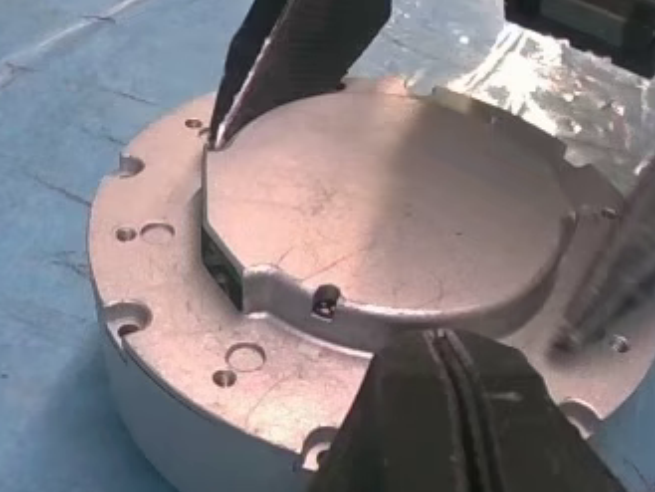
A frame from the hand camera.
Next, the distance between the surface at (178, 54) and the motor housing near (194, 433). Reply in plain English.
Roughly 0.151 meters in a straight line.
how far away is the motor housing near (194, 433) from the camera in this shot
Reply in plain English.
Looks like 0.100 meters.
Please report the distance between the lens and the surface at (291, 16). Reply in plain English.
Roughly 0.132 meters from the viewpoint.
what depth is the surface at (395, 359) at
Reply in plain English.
Close to 0.088 meters.
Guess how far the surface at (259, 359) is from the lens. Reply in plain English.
It's roughly 0.101 meters from the lens.
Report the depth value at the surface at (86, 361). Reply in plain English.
Roughly 0.141 meters.
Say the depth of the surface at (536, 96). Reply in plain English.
The camera is 0.241 meters from the surface at (536, 96).
